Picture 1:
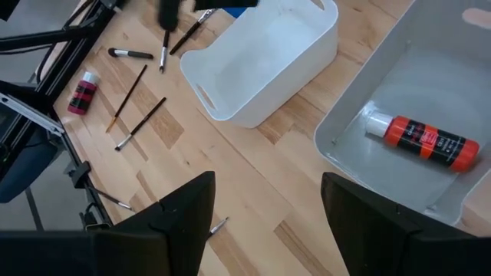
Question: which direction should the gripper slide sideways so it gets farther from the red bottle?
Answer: Left

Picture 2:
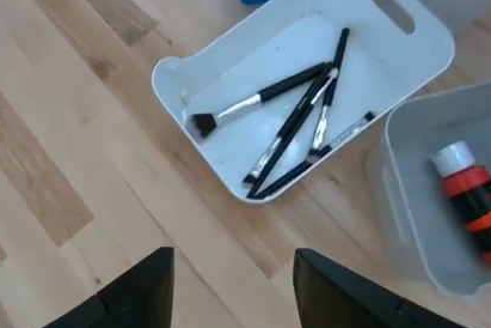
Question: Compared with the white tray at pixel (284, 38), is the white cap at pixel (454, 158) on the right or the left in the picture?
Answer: Right

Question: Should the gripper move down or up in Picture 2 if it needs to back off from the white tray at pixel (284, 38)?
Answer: Down

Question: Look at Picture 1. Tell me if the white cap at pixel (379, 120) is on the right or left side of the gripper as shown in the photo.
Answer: Right

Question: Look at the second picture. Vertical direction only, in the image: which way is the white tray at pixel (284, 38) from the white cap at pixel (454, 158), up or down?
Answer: Up

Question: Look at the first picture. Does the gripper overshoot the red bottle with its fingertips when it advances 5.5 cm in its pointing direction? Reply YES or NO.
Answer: NO

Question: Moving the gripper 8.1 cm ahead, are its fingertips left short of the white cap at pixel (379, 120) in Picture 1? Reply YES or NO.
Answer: YES

